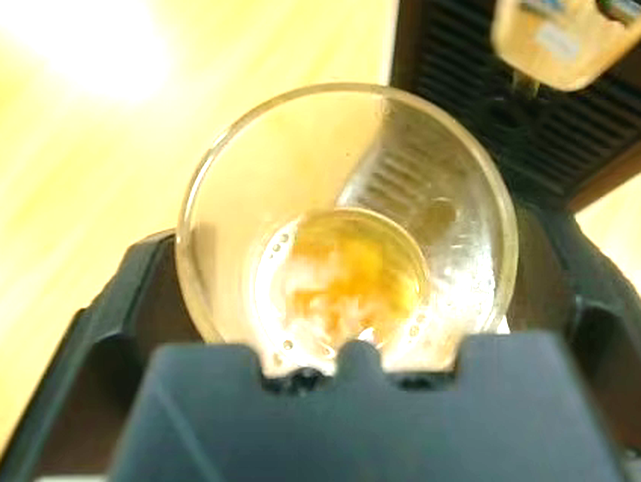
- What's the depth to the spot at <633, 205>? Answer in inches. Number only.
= 8.5
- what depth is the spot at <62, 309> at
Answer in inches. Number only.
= 8.3
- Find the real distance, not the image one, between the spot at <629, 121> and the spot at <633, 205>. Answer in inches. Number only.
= 5.1
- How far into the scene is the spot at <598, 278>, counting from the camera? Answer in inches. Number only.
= 3.2
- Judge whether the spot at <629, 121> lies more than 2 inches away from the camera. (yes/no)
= yes
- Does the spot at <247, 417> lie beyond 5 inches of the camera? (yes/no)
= no
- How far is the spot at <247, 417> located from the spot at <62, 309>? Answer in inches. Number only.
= 7.6
